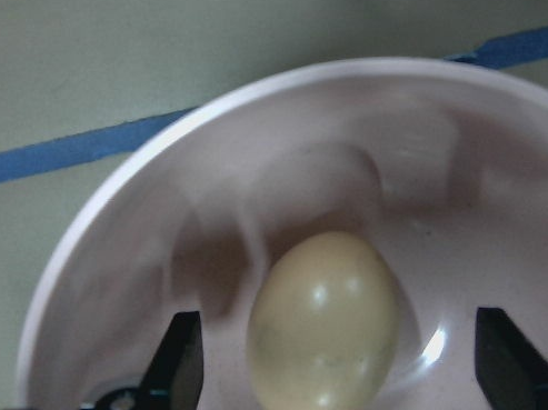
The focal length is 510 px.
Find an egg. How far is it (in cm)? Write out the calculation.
Pixel: (322, 323)
Opposite edges: (249, 321), (398, 321)
Size in pixels = 398 - 249 = 149 px
Physical size ≈ 4.3 cm
Depth = focal length · physical size / size in pixels = 510 · 4.3 / 149 = 14.7 cm
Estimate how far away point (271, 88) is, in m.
0.099
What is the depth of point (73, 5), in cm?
16.3
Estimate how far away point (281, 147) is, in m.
0.146
